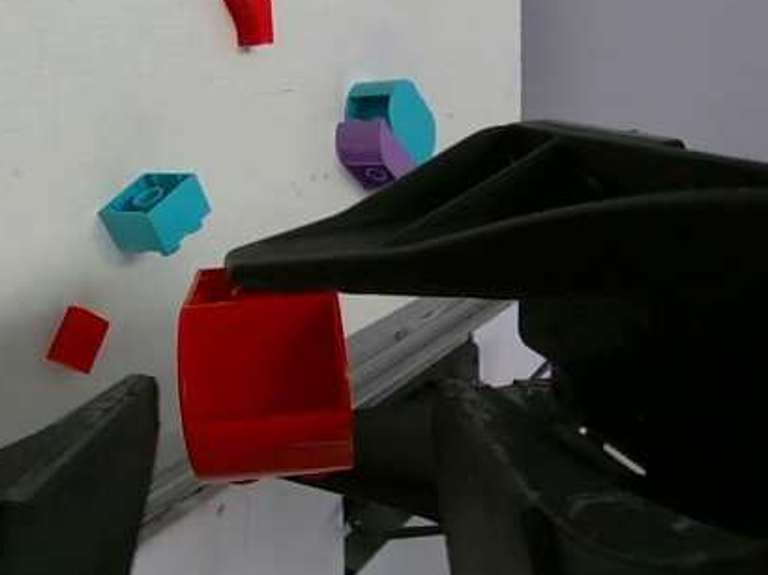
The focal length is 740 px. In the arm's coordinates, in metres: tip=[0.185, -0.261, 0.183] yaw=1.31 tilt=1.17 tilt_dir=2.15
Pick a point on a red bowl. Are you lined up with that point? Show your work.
Red bowl: at (265, 386)
Spot straight below the gripper: (292, 391)
Error right in the picture ≈ -0.009 m
Error up in the picture ≈ 0.003 m
Picture right, in the arm's axes = (cos(yaw), sin(yaw)) = (cos(1.31), sin(1.31)) = (0.258, 0.966)
Picture up, in the arm's axes = (-sin(yaw), cos(yaw)) = (-0.966, 0.258)
Move = error right × picture right + error up × picture up = -0.009 × (0.258, 0.966) + 0.003 × (-0.966, 0.258) = (-0.005, -0.008) m
Target = tip + move = (0.185, -0.261) + (-0.005, -0.008) = (0.180, -0.269) m
Distance to move = √((-0.005)² + (-0.008)²) = 0.009 m
Lined up (within 0.02 m)? 0.009 < 0.02, so yes
